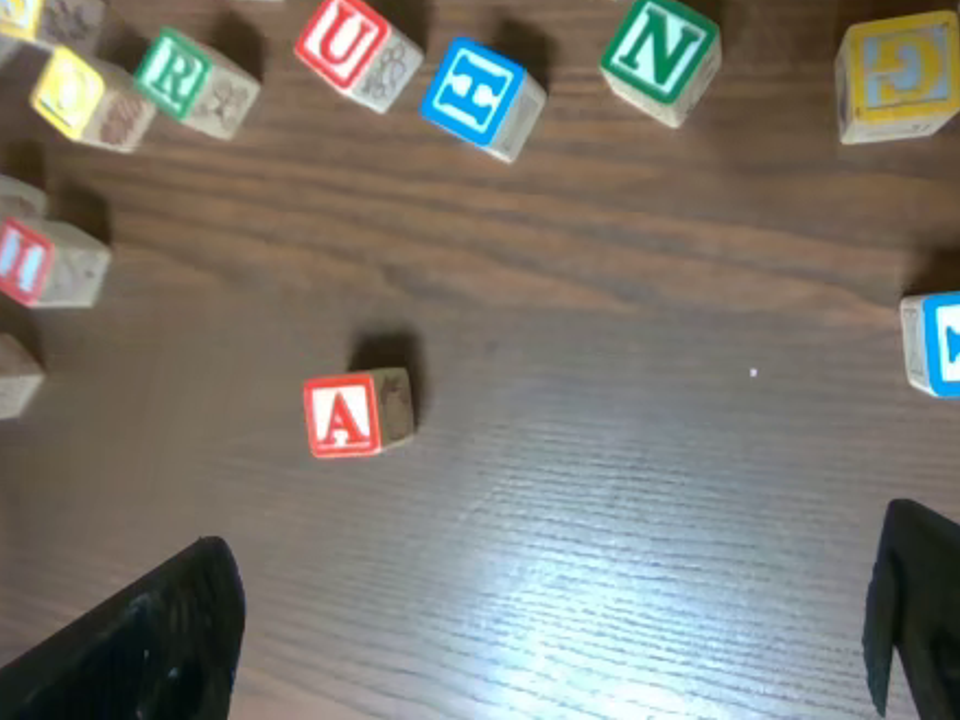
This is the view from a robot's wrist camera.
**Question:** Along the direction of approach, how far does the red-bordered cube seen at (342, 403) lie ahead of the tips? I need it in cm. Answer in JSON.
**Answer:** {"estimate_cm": 15.2}

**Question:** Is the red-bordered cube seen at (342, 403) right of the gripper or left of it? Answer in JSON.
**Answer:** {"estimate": "left"}

